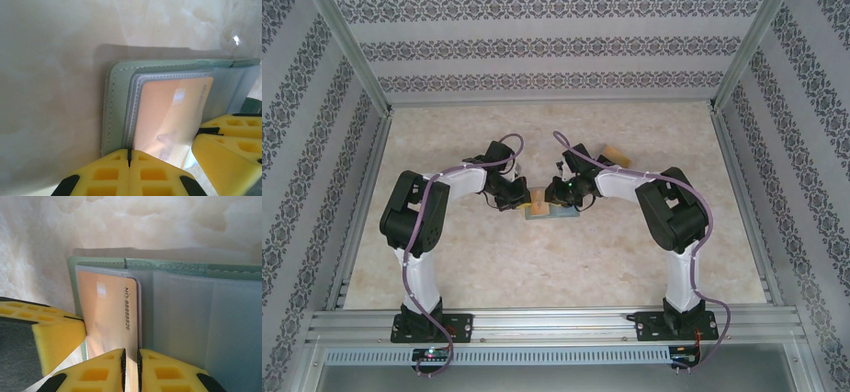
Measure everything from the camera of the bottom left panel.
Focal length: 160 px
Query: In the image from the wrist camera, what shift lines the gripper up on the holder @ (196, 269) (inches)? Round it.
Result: right 1 inch / up 2 inches
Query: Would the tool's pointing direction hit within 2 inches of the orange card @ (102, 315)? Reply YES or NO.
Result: YES
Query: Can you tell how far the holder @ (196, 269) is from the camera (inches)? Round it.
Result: about 3 inches
